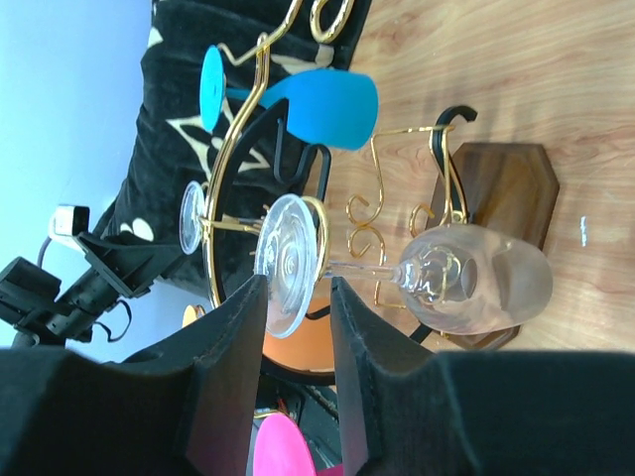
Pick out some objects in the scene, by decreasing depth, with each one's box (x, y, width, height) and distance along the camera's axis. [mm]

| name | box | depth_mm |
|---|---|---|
| black patterned cushion | [95, 0, 275, 296] | 638 |
| dark wooden hexagonal block | [427, 143, 133, 205] | 372 |

